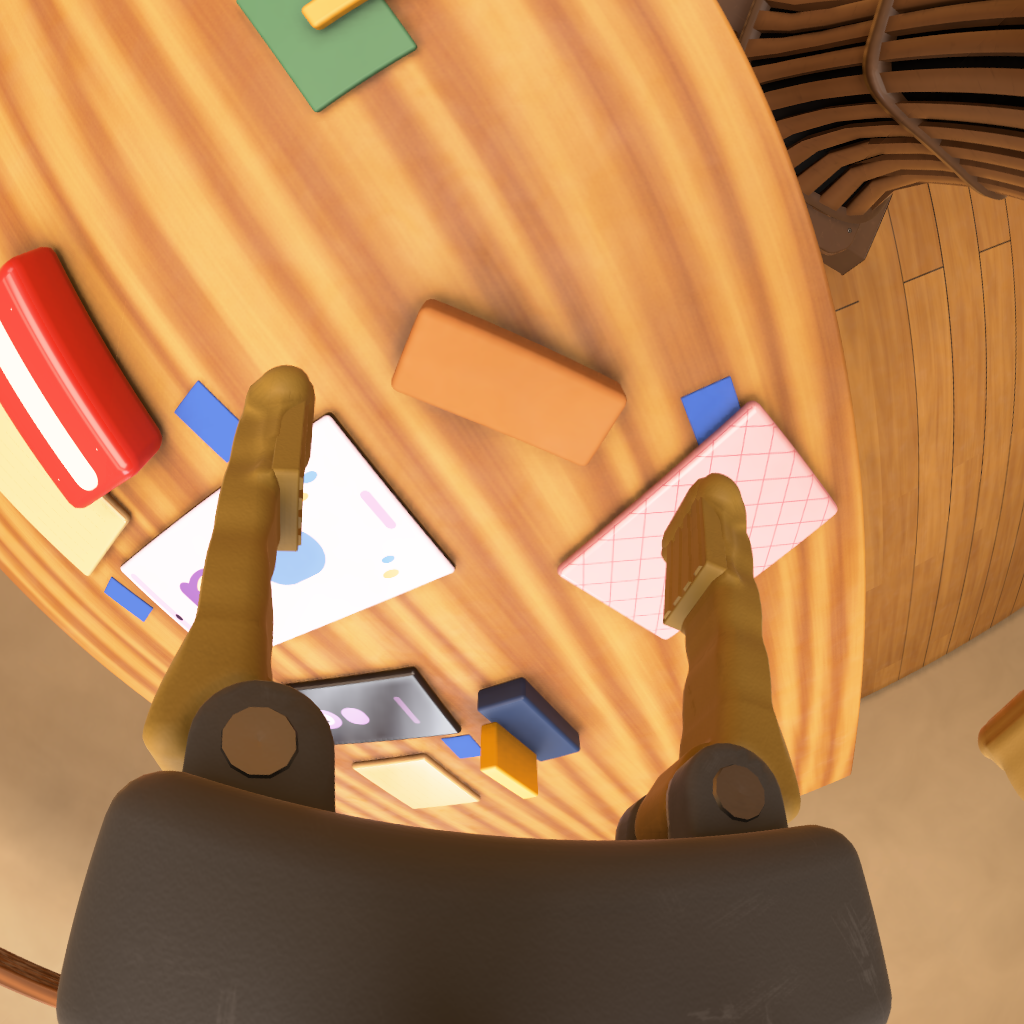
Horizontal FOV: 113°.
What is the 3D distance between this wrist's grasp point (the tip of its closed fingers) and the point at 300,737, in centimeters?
9.4

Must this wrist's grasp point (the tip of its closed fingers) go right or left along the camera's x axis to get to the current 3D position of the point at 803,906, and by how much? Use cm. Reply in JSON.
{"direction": "right", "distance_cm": 3.3}

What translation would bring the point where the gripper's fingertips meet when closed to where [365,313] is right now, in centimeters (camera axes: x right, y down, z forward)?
(-7.8, -9.5, 12.5)

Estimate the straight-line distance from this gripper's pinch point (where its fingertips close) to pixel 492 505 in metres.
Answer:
0.204

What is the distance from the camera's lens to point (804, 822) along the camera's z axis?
1631mm

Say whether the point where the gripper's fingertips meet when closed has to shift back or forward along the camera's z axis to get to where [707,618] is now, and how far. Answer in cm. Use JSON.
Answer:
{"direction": "back", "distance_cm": 3.1}

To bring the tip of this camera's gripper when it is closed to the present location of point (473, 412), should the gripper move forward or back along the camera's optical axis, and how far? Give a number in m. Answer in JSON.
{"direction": "forward", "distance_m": 0.135}

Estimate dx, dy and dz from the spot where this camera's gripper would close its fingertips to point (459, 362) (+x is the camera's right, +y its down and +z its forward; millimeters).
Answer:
(-24, -62, 118)

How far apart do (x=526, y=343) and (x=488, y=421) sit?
4.6 centimetres

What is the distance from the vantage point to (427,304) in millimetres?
243

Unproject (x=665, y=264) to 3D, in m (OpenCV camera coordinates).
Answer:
(0.081, -0.131, 0.245)

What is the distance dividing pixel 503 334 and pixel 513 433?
5.4 cm

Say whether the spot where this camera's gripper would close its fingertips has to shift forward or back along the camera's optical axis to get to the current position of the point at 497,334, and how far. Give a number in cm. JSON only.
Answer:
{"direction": "forward", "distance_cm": 11.4}

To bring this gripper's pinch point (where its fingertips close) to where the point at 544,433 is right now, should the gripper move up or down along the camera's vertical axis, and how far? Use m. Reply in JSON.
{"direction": "up", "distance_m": 0.029}

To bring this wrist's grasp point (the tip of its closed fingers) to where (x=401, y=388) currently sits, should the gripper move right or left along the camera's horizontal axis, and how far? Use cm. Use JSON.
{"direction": "left", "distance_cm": 5.6}

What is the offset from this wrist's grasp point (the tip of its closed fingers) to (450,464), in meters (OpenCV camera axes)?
(-0.036, -0.016, 0.185)

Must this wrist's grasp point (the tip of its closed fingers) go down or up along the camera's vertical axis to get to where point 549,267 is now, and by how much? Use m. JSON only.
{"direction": "up", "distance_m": 0.114}

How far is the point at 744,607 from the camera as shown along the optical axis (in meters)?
0.100

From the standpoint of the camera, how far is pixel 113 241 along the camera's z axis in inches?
8.54

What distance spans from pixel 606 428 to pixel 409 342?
114mm
